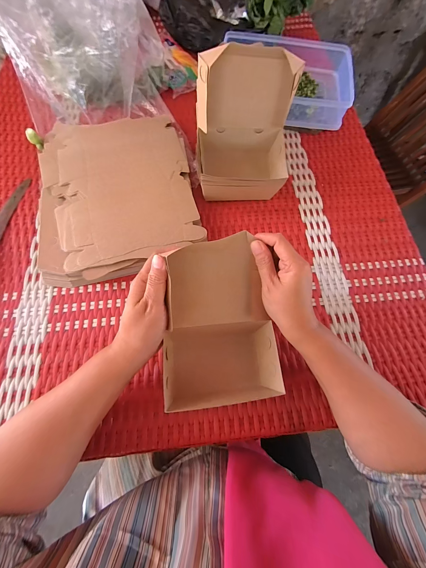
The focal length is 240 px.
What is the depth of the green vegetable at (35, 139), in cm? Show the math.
Edge pixels: (25, 129), (43, 148)
Real size ≈ 5.0 cm
Size in the image = √((43 - 25)² + (148 - 129)²) = 26 px
Depth = focal length · real size / size in the image = 240 · 5.0 / 26 = 46.2 cm
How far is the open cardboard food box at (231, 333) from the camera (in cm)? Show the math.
Edge pixels: (229, 236), (228, 406)
Real size ≈ 20.7 cm
Size in the image = √((229 - 228)² + (406 - 236)²) = 170 px
Depth = focal length · real size / size in the image = 240 · 20.7 / 170 = 29.2 cm
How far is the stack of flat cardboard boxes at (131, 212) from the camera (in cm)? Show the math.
Edge pixels: (124, 118), (124, 276)
Real size ≈ 28.0 cm
Size in the image = 276 - 118 = 158 px
Depth = focal length · real size / size in the image = 240 · 28.0 / 158 = 42.5 cm
